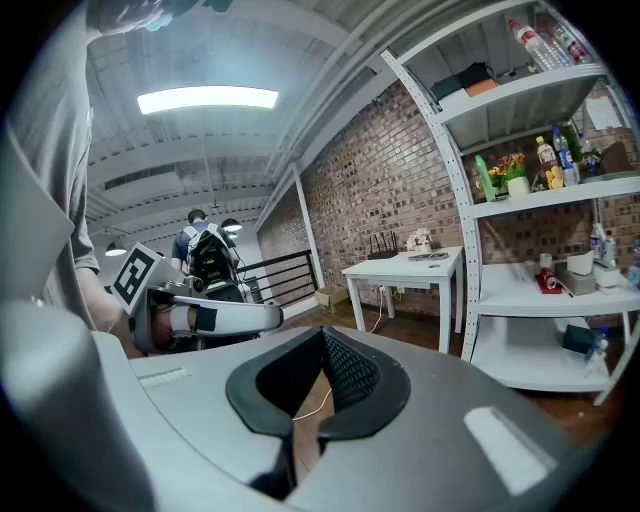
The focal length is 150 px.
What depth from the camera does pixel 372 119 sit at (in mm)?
1218

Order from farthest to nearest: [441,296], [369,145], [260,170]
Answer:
[260,170] → [369,145] → [441,296]

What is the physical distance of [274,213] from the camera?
13.338 ft

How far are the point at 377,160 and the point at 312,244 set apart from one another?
1571 mm

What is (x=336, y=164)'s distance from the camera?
71.22 inches

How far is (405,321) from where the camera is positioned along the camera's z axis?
4.599 feet

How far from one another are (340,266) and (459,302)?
1566mm

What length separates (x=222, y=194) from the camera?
3.211 meters

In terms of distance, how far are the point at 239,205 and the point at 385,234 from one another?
476.9 cm

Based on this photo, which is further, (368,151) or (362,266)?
(368,151)

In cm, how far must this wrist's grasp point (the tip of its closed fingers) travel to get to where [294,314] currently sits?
234.4

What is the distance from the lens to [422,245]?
3.366 feet

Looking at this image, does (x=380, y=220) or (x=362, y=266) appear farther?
(x=380, y=220)

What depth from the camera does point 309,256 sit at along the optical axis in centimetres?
260.2

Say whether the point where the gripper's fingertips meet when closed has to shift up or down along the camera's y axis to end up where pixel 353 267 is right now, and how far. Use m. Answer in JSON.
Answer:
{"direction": "down", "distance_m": 0.083}

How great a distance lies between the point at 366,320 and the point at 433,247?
1.109 m

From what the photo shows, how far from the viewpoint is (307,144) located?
218.2cm

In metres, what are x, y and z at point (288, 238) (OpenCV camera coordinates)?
(-0.840, -0.322, 3.611)

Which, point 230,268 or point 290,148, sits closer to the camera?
point 230,268

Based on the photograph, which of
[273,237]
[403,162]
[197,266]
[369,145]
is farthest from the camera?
[273,237]

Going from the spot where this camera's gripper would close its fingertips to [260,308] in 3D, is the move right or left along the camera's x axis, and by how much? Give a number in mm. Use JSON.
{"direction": "left", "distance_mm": 47}

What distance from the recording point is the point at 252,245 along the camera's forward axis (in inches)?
198.61

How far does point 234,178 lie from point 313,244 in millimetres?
2469

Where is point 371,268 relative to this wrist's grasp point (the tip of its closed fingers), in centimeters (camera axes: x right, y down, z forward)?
(36.5, 7.1, 97.0)

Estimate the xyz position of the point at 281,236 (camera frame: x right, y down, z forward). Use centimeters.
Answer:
(-112.1, -41.1, 397.8)

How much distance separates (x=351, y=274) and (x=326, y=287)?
4.495 ft

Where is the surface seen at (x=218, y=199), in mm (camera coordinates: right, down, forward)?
(-2565, -1283, 3161)
